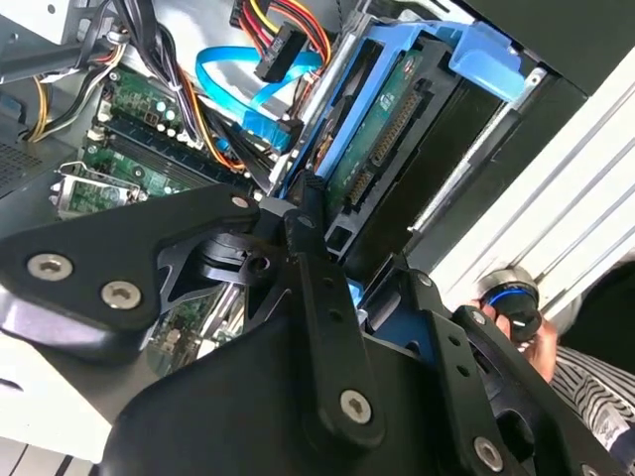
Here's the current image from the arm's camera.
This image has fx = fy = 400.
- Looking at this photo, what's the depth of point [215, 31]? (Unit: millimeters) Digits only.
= 318
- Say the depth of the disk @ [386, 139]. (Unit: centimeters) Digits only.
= 12.2
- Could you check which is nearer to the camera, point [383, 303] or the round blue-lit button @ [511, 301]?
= point [383, 303]
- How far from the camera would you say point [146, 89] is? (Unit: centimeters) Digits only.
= 32.7
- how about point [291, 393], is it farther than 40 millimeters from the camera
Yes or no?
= yes
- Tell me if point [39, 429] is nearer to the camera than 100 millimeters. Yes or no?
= yes
